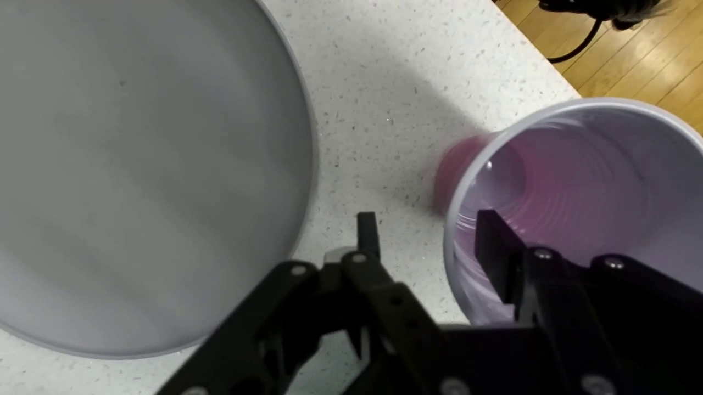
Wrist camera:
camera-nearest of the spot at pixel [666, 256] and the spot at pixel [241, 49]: The spot at pixel [666, 256].
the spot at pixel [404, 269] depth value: 0.258 m.
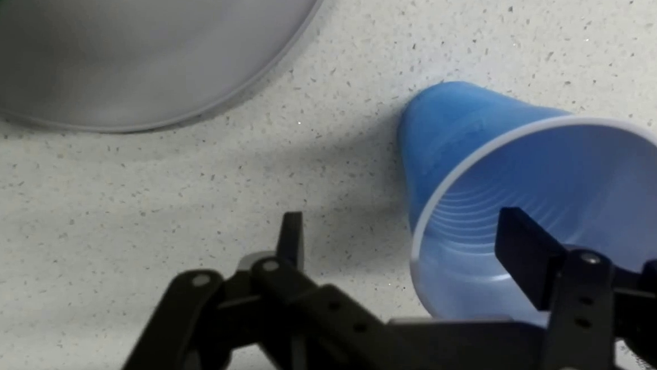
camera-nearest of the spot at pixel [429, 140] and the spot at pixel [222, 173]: The spot at pixel [429, 140].
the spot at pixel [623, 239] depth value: 0.159 m.
